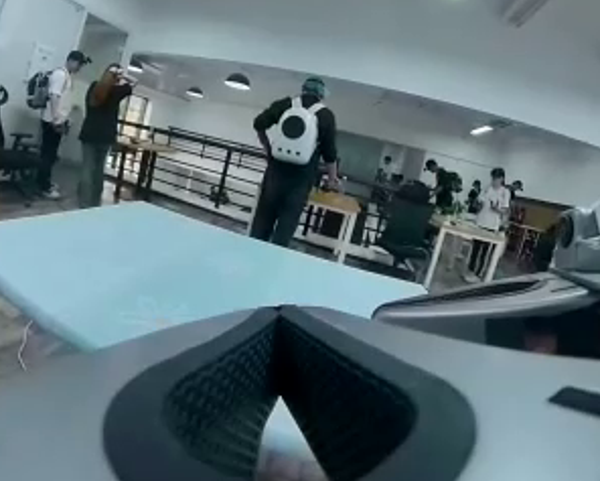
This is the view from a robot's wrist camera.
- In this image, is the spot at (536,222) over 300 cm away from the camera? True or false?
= True
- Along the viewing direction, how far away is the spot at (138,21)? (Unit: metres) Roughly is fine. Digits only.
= 3.41
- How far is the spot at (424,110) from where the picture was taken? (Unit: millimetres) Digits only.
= 4624
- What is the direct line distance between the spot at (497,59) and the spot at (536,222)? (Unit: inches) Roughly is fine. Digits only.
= 130
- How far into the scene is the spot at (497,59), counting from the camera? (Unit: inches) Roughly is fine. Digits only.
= 115
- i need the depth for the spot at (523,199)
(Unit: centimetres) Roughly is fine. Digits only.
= 488
